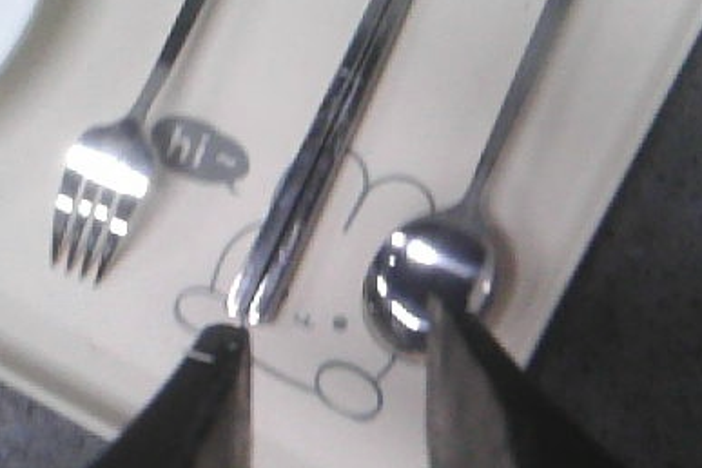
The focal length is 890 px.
1. With col = int(2 * x / width), which index would the fork at (109, 164) get, column 1 or column 0?
column 0
2. To push the fork at (109, 164) away from the spoon at (439, 258), should I put my hand on the left or right side of the fork at (109, 164), as seen from the camera?
right
3. If the image is read out row by row starting from the top, is the fork at (109, 164) reached before the spoon at (439, 258)?
yes
